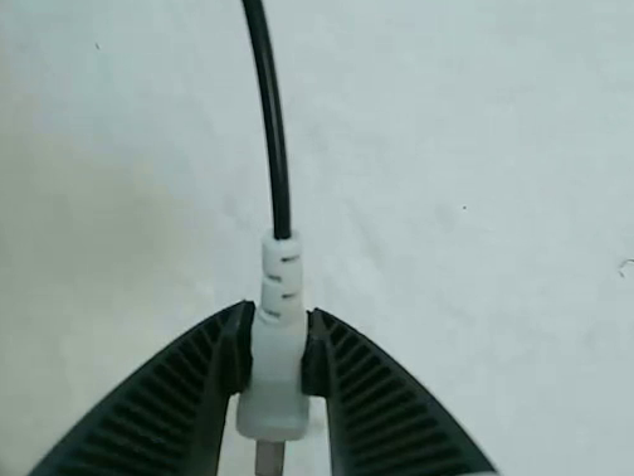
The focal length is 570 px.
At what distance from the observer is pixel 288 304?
12.5 cm

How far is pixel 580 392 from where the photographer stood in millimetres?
205

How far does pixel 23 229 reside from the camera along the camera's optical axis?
198mm

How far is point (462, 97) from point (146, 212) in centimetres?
11.0

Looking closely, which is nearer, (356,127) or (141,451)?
(141,451)

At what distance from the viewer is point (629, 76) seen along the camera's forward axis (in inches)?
6.95

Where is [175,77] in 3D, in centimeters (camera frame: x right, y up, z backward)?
(-4.5, 5.1, -18.1)

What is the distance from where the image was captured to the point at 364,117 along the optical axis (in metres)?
0.18

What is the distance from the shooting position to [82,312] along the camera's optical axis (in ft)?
0.68

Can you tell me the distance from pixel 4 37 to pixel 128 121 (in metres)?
0.05

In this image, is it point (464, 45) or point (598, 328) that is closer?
point (464, 45)

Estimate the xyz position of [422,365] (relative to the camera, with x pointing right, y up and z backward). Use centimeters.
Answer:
(3.7, -4.6, -20.5)

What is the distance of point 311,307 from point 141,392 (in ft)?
0.34

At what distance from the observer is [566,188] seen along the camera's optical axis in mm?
186

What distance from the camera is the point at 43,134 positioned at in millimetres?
188

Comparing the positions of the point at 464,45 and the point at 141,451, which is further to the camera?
the point at 464,45

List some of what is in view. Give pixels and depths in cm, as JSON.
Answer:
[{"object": "metal prong", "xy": [267, 460], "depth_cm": 14.1}, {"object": "white two-prong plug", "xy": [271, 393], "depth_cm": 13.0}]

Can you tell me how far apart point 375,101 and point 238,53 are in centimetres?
4.5
